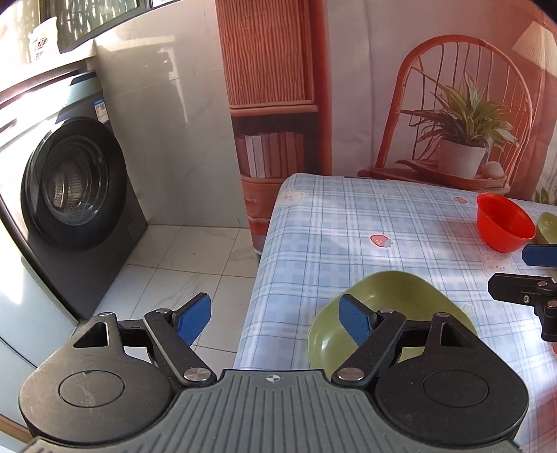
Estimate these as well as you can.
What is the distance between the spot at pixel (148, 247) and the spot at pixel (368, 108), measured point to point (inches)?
43.0 inches

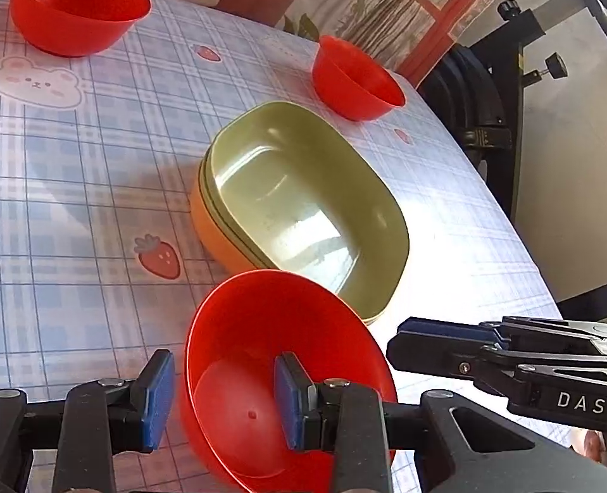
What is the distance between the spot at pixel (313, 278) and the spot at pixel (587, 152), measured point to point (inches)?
43.1 inches

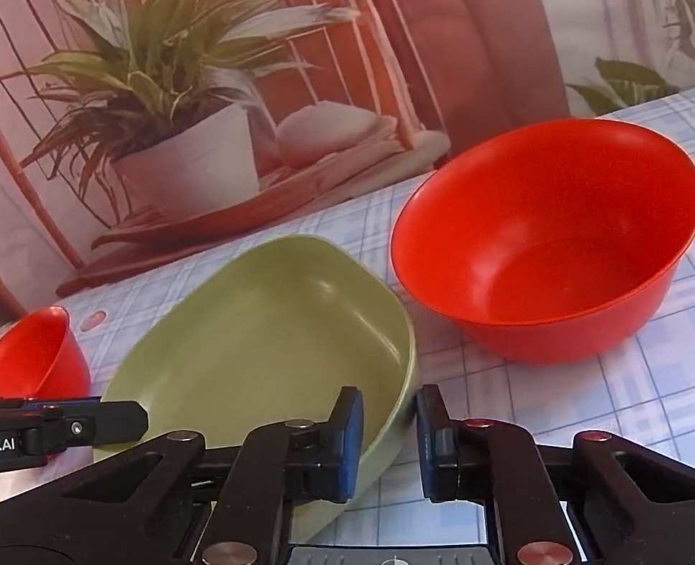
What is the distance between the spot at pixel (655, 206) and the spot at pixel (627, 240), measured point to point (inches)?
1.0 inches

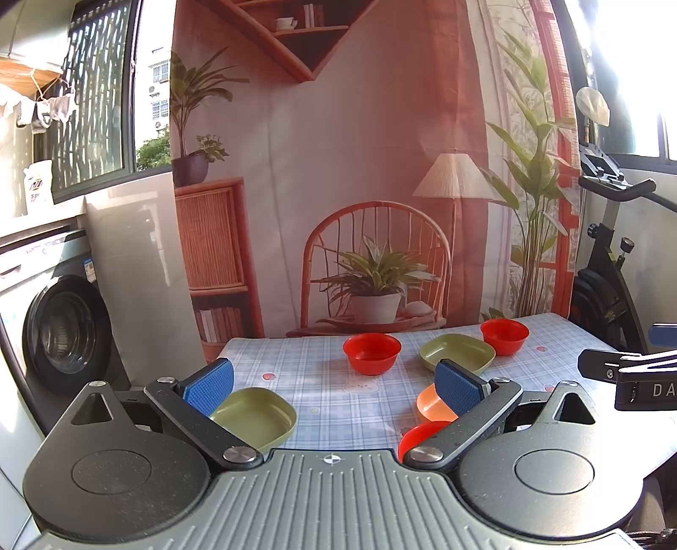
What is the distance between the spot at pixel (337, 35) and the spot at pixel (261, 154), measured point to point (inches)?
15.3 inches

